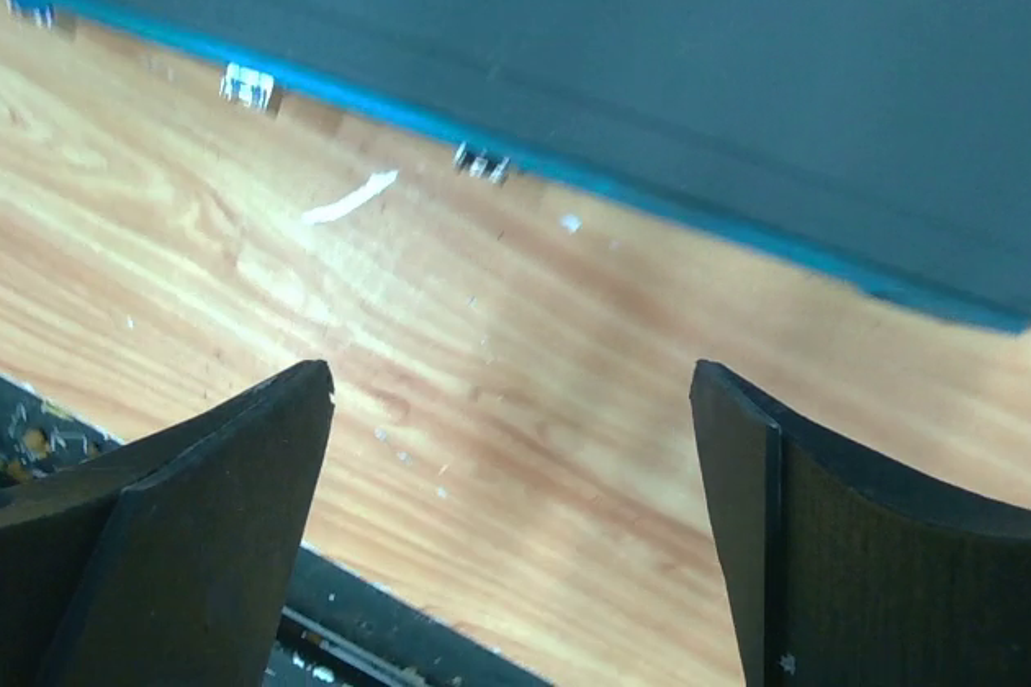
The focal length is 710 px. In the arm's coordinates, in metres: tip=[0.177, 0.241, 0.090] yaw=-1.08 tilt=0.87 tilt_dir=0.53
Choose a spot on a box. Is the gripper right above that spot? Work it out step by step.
Box: at (765, 49)
Spot straight below the gripper: (532, 350)
Offset right in the image ≈ 0.062 m
Offset up in the image ≈ 0.080 m
Image right, in the arm's axes = (cos(yaw), sin(yaw)) = (cos(-1.08), sin(-1.08)) = (0.471, -0.882)
Image up, in the arm's axes = (-sin(yaw), cos(yaw)) = (0.882, 0.471)
Move = offset right × image right + offset up × image up = 0.062 × (0.471, -0.882) + 0.080 × (0.882, 0.471) = (0.100, -0.017) m
New position = tip + move = (0.177, 0.241) + (0.100, -0.017) = (0.277, 0.224) m
Distance to move = √(0.100² + (-0.017)²) = 0.101 m
Lined up (within 0.02 m)? 0.101 ≥ 0.02, so no
